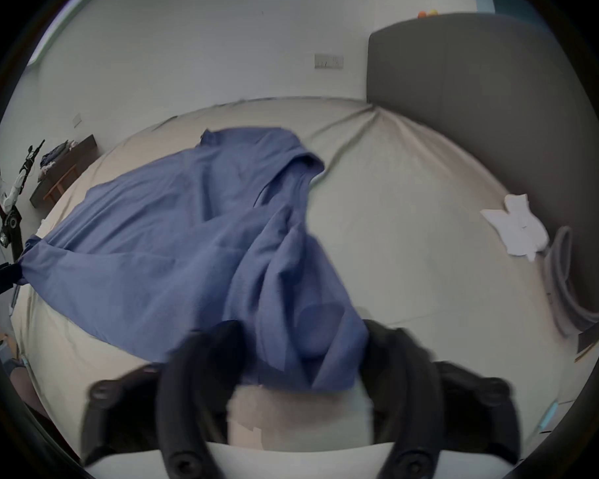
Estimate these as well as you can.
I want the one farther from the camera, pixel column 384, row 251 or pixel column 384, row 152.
Pixel column 384, row 152.
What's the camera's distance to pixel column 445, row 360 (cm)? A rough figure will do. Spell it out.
Nine centimetres.
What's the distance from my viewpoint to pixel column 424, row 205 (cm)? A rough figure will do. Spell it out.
Twenty centimetres.
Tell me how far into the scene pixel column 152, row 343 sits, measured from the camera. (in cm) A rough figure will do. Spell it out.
Fourteen centimetres.
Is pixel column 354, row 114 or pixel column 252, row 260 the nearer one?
Pixel column 252, row 260.
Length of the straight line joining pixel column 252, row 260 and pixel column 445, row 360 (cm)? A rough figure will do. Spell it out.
Twenty centimetres.
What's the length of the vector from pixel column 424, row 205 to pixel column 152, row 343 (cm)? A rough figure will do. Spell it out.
Thirty-six centimetres.
